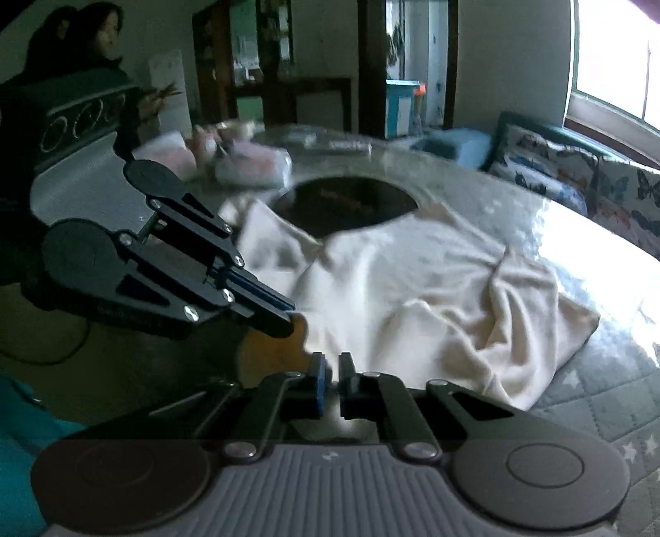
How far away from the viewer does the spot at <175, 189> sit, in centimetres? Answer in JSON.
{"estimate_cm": 19.2}

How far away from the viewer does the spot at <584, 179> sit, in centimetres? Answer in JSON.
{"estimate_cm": 117.6}

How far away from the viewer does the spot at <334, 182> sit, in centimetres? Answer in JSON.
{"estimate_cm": 53.9}

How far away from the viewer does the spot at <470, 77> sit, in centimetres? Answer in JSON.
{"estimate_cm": 150.3}

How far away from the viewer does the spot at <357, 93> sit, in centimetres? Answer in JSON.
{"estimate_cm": 212.8}

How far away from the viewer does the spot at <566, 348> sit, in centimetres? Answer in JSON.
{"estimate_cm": 23.6}

